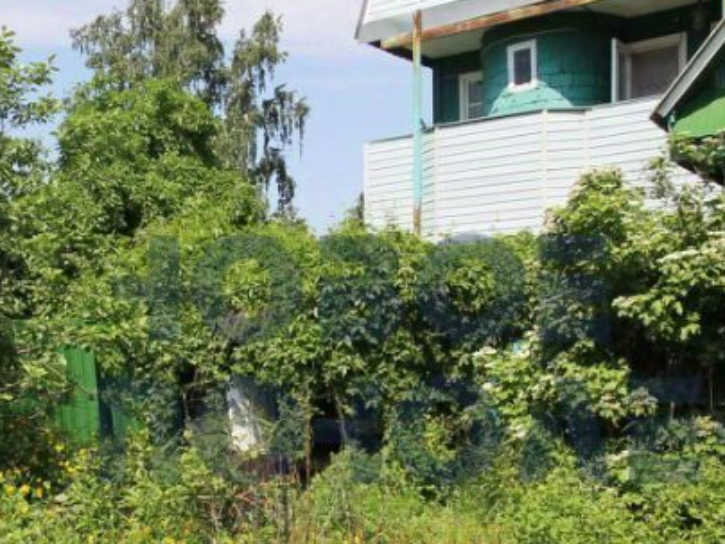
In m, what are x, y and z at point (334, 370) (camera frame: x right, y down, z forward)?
(-0.29, 0.92, 10.18)

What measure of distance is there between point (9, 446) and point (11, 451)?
4cm

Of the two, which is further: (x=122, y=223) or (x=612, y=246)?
(x=122, y=223)

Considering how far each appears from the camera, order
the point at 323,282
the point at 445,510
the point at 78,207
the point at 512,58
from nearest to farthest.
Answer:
the point at 78,207
the point at 445,510
the point at 323,282
the point at 512,58

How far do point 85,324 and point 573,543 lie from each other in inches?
135

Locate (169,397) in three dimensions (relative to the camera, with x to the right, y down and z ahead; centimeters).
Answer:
(-196, 125, 1071)

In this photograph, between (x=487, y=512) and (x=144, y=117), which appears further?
(x=144, y=117)

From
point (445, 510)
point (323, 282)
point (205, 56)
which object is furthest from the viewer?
point (205, 56)

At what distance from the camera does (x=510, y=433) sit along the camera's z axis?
8.79m

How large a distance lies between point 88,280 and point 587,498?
3.78 m

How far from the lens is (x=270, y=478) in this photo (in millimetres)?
7517

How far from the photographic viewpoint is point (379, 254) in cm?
1001

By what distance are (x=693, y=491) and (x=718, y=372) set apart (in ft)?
4.81

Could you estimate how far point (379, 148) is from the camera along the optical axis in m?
15.5

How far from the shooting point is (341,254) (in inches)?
403

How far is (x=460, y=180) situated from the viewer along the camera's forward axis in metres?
13.9

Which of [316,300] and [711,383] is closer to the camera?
[711,383]

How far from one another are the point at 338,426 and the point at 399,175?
18.3ft

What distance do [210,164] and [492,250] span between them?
37.7ft

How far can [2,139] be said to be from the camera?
6.55 m

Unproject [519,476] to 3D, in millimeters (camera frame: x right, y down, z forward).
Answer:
(1193, 1583, 8673)

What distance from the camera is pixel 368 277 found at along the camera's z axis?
9986mm

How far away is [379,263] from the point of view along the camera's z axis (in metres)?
10.00
